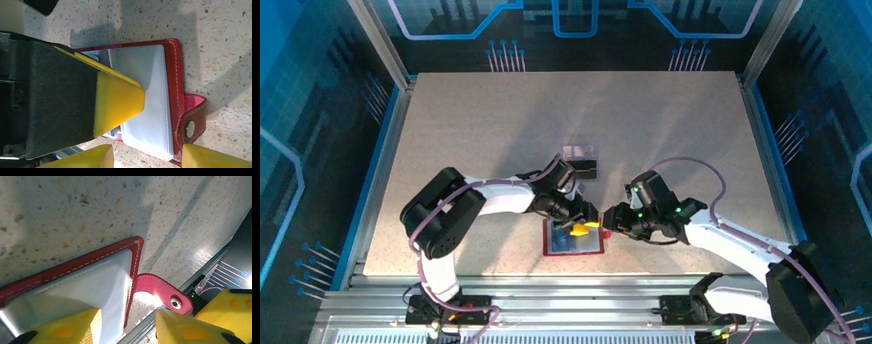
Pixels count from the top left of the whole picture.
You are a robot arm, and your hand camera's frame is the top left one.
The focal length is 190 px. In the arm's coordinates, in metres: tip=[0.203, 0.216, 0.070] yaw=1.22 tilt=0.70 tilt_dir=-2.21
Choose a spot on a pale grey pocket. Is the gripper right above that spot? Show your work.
Pale grey pocket: pixel (149, 91)
Where the gripper would land: (172, 133)
Offset right in the picture ~ -0.041 m
Offset up in the picture ~ 0.011 m
Picture right, in the arm's axes = (cos(yaw), sin(yaw)) = (cos(1.22), sin(1.22)) = (0.344, 0.939)
Picture up, in the arm's axes = (-sin(yaw), cos(yaw)) = (-0.939, 0.344)
Move = offset right * picture right + offset up * picture up = -0.041 * (0.344, 0.939) + 0.011 * (-0.939, 0.344) = (-0.024, -0.035) m
Target = tip + move = (0.203, 0.216) + (-0.024, -0.035) = (0.179, 0.181) m
Length of the move = sqrt((-0.024)**2 + (-0.035)**2) = 0.042 m
Lined up (within 0.02 m)? 0.042 >= 0.02, so no
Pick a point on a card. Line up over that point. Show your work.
Card: pixel (97, 54)
Where the gripper would land: (172, 133)
Offset right in the picture ~ -0.110 m
Offset up in the picture ~ 0.035 m
Picture right, in the arm's axes = (cos(yaw), sin(yaw)) = (cos(1.22), sin(1.22)) = (0.344, 0.939)
Picture up, in the arm's axes = (-sin(yaw), cos(yaw)) = (-0.939, 0.344)
Move = offset right * picture right + offset up * picture up = -0.110 * (0.344, 0.939) + 0.035 * (-0.939, 0.344) = (-0.071, -0.091) m
Target = tip + move = (0.203, 0.216) + (-0.071, -0.091) = (0.132, 0.125) m
Length of the move = sqrt((-0.071)**2 + (-0.091)**2) = 0.115 m
Lined up before the move (within 0.02 m)? 0.115 >= 0.02, so no
